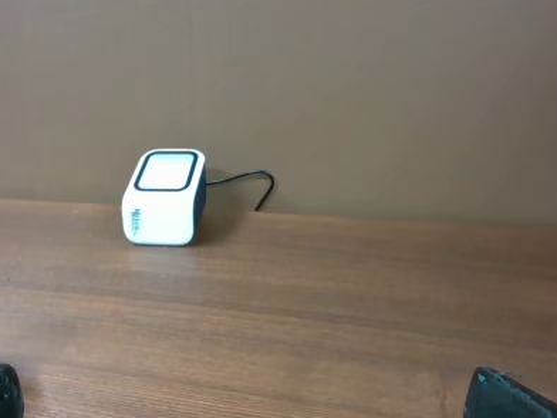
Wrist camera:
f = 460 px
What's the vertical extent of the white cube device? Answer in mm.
88

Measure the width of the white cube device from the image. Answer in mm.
100

